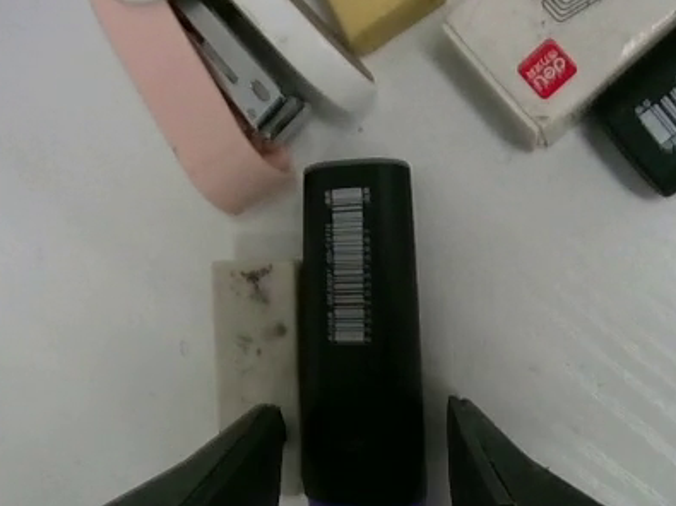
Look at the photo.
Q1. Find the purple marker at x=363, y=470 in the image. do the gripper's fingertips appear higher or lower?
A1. Higher.

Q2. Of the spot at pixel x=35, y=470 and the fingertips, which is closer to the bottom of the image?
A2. The spot at pixel x=35, y=470.

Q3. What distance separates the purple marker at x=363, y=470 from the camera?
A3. 14.1 cm.

